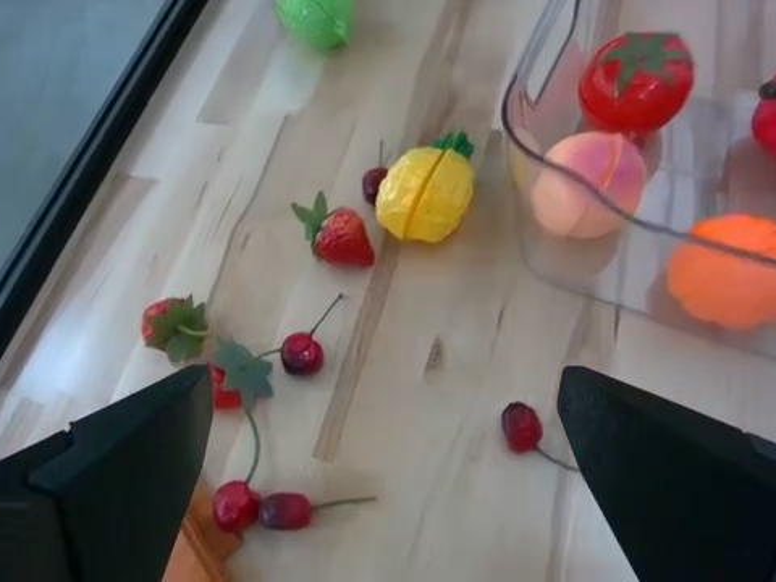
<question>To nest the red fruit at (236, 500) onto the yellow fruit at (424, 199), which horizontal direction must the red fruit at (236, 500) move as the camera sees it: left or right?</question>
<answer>right</answer>
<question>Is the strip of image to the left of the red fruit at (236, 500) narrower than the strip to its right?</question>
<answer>yes</answer>
